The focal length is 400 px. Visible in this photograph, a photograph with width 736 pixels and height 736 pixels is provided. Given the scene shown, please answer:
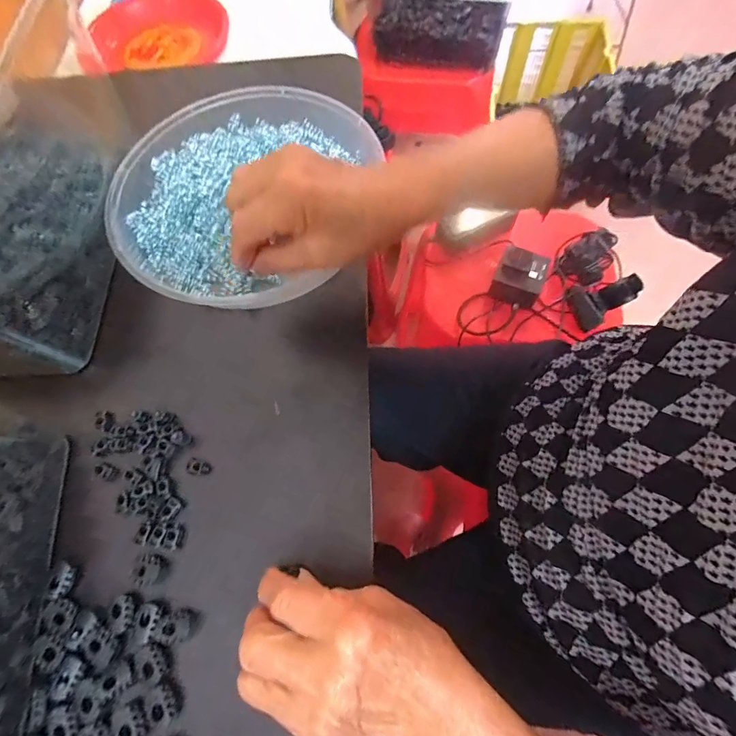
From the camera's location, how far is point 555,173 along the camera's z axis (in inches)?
10.92

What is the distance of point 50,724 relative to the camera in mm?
228

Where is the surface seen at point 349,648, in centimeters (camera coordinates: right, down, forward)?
(-0.8, 12.6, 17.9)

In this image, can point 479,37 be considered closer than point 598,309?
No

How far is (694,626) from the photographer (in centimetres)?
19.7

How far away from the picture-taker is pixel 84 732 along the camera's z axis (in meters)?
0.225

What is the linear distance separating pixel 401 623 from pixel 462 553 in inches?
10.75

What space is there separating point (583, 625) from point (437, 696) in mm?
147

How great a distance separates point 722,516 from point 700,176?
0.178 meters

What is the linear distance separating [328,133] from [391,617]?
401mm

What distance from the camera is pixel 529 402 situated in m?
0.370

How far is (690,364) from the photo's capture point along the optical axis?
0.205 metres

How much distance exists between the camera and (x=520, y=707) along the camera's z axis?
0.372 metres

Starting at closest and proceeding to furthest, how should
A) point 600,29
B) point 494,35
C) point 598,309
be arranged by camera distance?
point 598,309 < point 494,35 < point 600,29

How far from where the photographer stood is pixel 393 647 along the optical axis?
189 mm

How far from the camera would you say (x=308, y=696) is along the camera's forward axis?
0.584 feet

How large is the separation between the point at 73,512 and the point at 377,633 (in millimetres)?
223

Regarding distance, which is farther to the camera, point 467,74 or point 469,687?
point 467,74

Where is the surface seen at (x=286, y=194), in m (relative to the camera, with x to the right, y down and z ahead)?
(-0.044, -0.093, 0.213)

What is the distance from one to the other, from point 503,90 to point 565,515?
5.106 ft

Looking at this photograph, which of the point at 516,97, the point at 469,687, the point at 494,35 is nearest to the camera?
the point at 469,687

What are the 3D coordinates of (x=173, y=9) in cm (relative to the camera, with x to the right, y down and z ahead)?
(-32.0, -59.1, 65.2)
